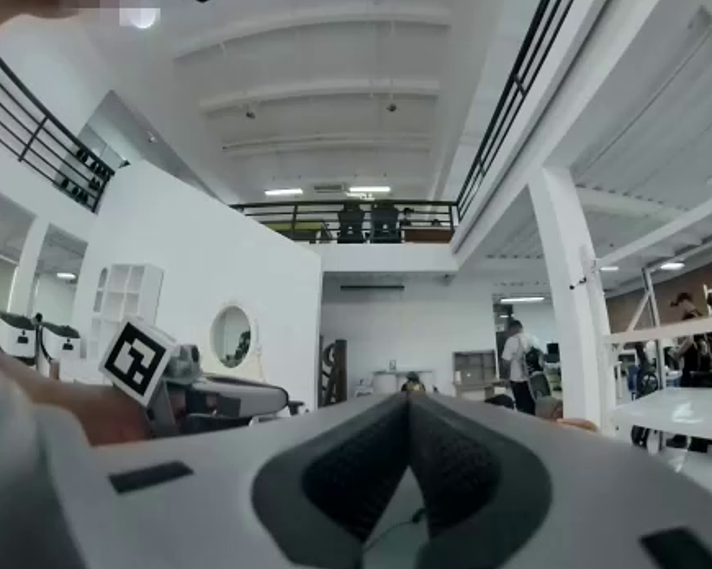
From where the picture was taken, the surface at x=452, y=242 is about 362.5 cm away.
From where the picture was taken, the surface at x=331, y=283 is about 505.7 cm away.
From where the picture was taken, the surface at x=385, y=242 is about 434.4 cm away.
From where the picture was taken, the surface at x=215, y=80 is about 424.2 cm away.
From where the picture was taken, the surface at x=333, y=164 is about 660.8 cm away.
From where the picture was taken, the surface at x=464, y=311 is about 471.0 cm away.
